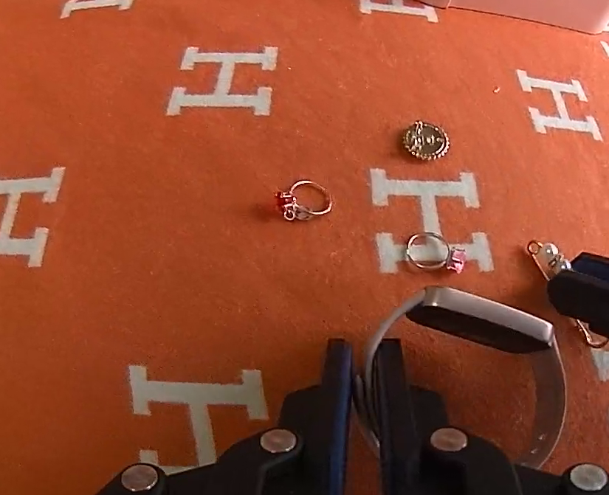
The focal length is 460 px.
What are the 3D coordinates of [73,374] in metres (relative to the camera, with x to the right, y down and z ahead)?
(-0.082, 0.044, 0.140)

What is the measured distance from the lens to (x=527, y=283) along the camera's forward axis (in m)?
0.163

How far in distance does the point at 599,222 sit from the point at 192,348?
18.2 centimetres

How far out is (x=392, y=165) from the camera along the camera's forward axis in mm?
181

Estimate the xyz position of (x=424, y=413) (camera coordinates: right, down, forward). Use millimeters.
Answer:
(24, 35, 88)

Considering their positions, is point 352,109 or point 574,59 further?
point 574,59

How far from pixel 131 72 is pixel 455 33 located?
0.566ft

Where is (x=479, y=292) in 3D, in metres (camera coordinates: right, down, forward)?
(0.065, 0.017, 0.161)

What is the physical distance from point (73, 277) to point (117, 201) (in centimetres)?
3.5

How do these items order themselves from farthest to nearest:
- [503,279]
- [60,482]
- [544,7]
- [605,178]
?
[544,7] → [605,178] → [503,279] → [60,482]

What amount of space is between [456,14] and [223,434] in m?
0.247

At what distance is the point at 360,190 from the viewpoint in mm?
175

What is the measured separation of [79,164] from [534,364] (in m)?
0.193

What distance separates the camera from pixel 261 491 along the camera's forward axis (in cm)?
6.6

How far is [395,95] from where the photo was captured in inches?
7.79

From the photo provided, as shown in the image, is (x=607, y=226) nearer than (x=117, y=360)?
No

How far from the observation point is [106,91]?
0.621 feet

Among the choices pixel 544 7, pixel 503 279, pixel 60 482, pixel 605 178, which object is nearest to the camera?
pixel 60 482

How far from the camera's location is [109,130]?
18.0cm

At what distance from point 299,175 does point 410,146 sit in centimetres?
4.9

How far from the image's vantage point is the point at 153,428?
13.5cm

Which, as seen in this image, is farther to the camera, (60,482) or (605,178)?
(605,178)

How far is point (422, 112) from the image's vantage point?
195 mm
